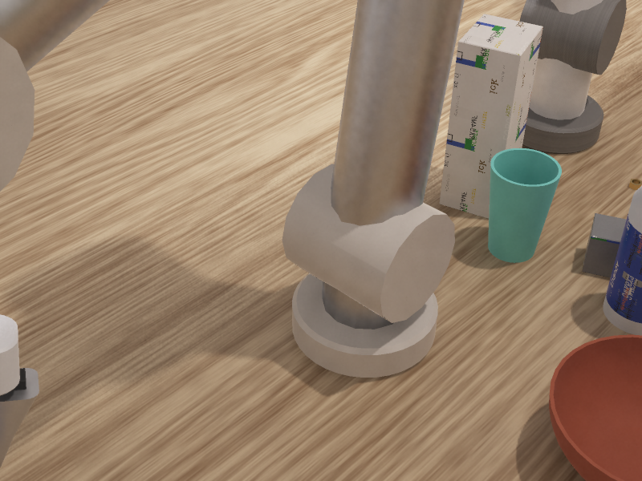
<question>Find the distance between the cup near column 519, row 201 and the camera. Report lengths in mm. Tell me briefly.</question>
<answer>Somewhere near 861mm.</answer>
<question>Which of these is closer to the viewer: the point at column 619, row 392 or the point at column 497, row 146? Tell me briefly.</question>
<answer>Looks like the point at column 619, row 392.</answer>
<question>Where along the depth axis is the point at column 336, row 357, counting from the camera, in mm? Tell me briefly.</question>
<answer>Maybe 775mm.</answer>
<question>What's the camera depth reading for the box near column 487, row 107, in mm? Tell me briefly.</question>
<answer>It's 900mm away.</answer>
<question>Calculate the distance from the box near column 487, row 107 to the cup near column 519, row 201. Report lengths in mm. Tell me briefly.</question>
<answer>My estimate is 105mm.</answer>
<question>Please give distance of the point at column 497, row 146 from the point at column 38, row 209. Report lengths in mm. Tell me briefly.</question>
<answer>Around 487mm.</answer>
